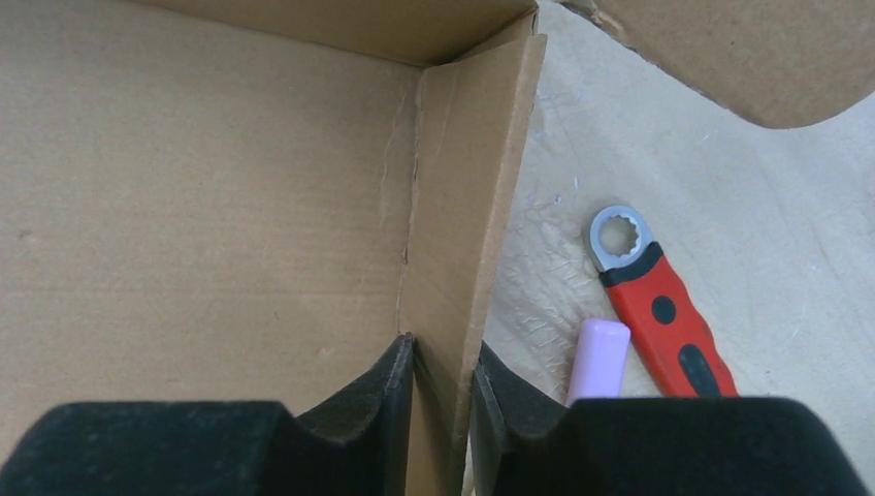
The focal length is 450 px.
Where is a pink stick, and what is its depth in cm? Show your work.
Pixel: (596, 357)
Edges: (573, 360), (623, 370)
Span in pixels = sqrt((623 - 573)^2 + (370 - 360)^2) = 51 px
Physical span ≈ 2.3 cm
Depth = focal length * physical span / span in pixels = 450 * 2.3 / 51 = 20.3 cm
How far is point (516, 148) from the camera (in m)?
0.113
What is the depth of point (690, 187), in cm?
23.6
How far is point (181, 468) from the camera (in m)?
0.031
